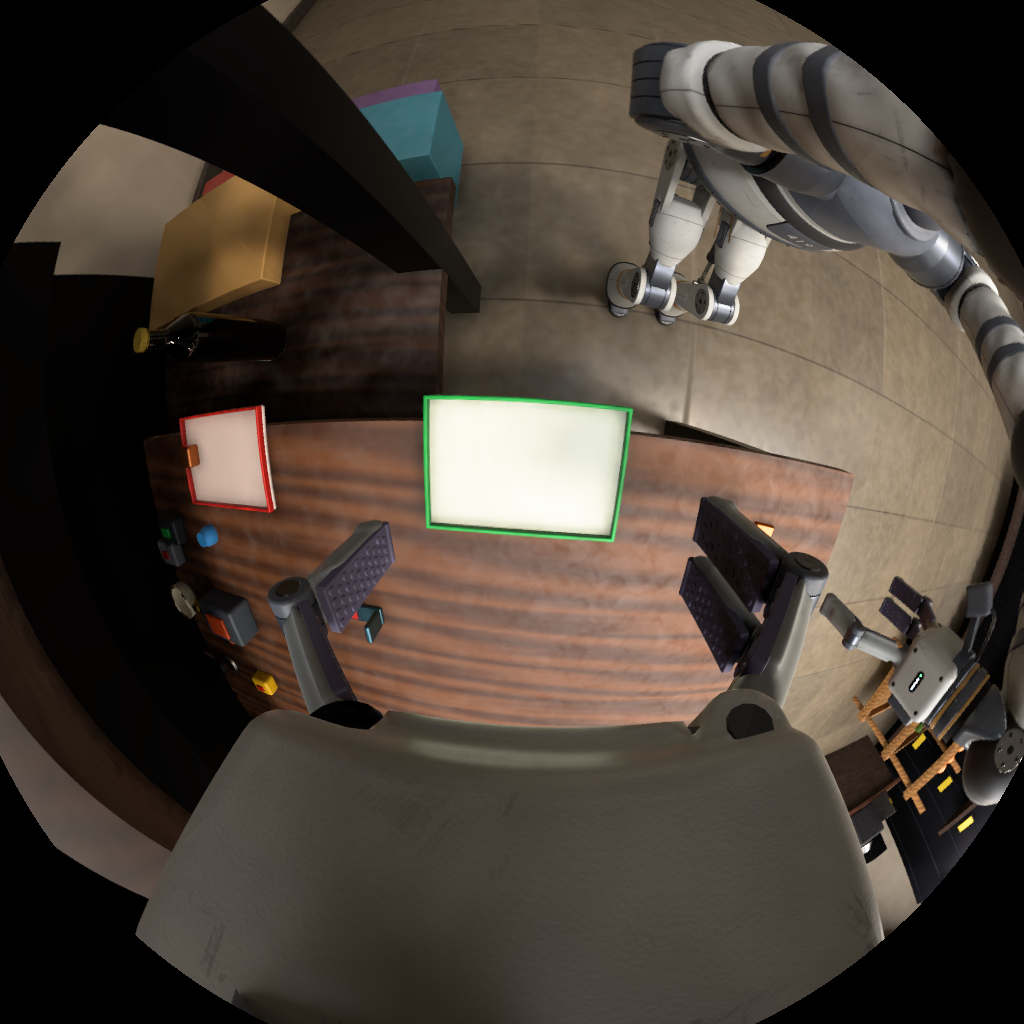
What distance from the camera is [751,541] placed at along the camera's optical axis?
0.082 metres

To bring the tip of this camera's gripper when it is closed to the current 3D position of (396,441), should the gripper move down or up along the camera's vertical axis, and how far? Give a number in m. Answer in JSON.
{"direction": "up", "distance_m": 0.101}

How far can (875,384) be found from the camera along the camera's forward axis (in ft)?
2.906

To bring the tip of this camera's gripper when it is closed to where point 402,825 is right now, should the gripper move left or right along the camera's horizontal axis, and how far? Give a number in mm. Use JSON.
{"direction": "left", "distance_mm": 22}

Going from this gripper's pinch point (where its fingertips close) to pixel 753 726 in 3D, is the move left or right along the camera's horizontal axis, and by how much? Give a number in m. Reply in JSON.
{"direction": "right", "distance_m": 0.022}

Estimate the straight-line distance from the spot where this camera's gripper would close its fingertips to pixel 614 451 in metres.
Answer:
0.286

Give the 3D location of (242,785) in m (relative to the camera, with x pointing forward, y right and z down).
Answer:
(0.021, -0.031, 0.032)

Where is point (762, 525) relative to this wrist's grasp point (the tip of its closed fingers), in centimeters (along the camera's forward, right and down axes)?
(26.4, 34.3, 0.6)

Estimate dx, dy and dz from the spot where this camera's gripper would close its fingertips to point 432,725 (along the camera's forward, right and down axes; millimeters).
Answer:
(-90, -22, 16)

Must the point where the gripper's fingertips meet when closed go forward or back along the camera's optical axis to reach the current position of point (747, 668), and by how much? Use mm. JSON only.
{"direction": "back", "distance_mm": 84}

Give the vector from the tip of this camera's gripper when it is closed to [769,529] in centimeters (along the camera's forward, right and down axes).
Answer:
(26.4, 35.9, 1.2)

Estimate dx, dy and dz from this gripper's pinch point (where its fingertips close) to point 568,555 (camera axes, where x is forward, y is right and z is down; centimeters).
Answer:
(31.2, 6.3, 4.4)

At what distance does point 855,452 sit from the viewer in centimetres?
102.2

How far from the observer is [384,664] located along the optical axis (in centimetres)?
55.1

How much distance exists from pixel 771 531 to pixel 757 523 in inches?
1.28

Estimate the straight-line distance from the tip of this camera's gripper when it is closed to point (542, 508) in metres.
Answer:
0.285

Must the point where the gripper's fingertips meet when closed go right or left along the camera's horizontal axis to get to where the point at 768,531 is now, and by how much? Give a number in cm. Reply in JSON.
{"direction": "right", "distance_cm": 35.8}

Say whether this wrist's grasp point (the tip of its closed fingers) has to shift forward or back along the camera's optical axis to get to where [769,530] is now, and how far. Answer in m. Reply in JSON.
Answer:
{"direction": "forward", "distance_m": 0.265}
